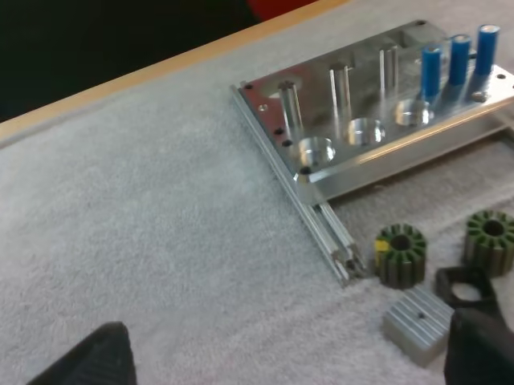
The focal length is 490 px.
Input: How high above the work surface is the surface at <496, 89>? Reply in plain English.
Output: Its height is 55 millimeters.
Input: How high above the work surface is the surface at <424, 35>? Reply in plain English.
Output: Its height is 56 millimeters.
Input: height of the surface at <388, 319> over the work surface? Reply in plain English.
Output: Its height is 26 millimeters.
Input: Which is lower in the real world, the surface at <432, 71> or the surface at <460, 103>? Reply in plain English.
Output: It's the surface at <460, 103>.
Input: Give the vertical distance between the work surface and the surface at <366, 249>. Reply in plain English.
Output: It's 0 millimeters up.
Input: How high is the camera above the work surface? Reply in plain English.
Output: The camera is at 350 millimeters.
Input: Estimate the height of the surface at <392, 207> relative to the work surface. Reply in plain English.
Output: It's 0 millimeters up.
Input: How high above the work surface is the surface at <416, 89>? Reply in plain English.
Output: Its height is 55 millimeters.
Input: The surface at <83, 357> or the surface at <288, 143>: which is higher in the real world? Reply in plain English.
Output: The surface at <83, 357> is higher.
